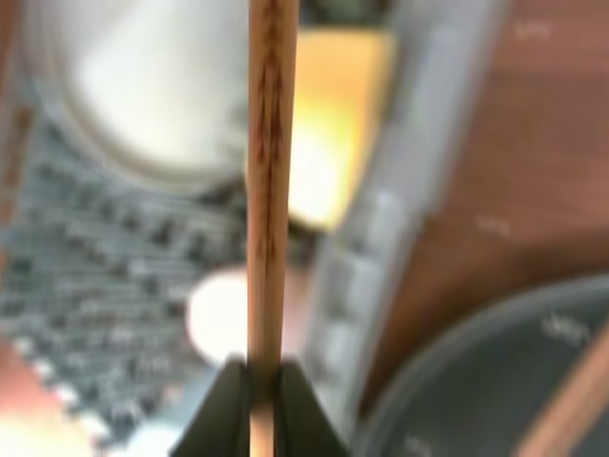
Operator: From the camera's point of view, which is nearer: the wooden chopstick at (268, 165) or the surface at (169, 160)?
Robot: wooden chopstick at (268, 165)
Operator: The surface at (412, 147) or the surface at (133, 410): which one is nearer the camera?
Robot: surface at (412, 147)
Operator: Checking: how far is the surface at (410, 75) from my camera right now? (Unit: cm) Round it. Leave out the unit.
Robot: 24
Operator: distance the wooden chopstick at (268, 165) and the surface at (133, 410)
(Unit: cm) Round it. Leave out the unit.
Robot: 42
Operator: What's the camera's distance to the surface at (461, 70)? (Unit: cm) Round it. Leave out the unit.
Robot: 27
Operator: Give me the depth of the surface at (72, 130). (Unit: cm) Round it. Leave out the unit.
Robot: 24
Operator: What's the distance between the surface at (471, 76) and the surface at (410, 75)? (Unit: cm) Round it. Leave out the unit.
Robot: 7
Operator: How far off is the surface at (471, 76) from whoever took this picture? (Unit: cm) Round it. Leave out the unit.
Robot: 29
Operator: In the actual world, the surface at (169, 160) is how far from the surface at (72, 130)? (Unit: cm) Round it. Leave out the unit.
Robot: 7
